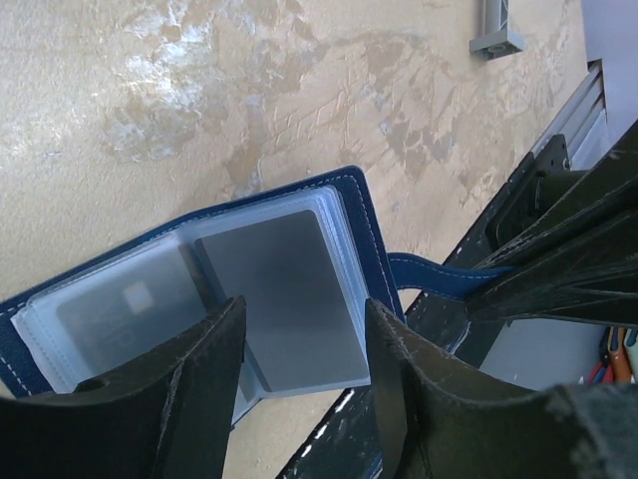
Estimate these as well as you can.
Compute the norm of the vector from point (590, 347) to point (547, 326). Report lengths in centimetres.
20.7 cm.

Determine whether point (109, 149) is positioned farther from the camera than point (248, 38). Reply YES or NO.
NO.

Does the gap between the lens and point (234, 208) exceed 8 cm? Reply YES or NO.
YES.

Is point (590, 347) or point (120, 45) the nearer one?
Point (120, 45).

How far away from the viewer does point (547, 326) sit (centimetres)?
46.1 cm.

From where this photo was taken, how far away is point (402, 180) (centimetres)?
27.0 cm.

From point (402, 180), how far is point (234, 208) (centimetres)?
14.5 cm.

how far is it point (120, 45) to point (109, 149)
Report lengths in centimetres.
4.0 cm.

